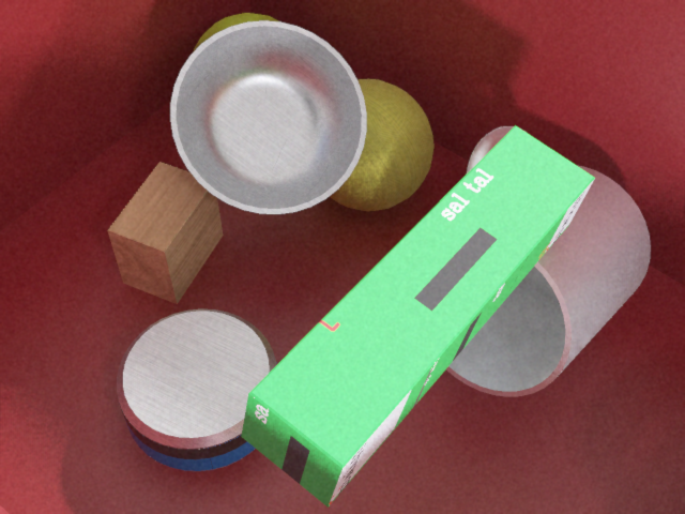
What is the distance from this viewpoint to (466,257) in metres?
0.417

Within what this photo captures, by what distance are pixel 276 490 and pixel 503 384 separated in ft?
0.429

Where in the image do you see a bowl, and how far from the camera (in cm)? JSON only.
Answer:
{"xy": [269, 117], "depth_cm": 59.0}

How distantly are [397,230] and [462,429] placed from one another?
0.465 feet

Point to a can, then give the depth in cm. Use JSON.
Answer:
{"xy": [193, 388], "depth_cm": 53.0}

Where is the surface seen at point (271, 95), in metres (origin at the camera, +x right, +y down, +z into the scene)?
(-0.041, -0.094, 0.592)

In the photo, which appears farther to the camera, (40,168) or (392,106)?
(40,168)

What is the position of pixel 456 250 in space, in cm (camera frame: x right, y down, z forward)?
(4.7, -0.3, 41.8)

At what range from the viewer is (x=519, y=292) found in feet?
1.939

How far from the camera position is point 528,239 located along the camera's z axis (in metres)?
0.427

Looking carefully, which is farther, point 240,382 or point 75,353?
point 75,353

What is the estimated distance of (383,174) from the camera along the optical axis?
592 millimetres

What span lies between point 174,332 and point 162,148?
17.4 centimetres

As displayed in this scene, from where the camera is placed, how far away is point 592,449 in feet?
1.794

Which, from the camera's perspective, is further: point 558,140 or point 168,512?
point 558,140

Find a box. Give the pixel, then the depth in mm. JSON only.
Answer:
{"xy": [411, 316], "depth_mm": 396}

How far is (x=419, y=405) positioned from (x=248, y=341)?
0.332ft

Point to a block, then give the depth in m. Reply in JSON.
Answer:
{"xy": [166, 232], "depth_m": 0.570}

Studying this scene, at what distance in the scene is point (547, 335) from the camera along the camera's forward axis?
1.840 feet

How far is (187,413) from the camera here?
52.1 centimetres

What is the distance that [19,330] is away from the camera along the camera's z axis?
1.947 feet
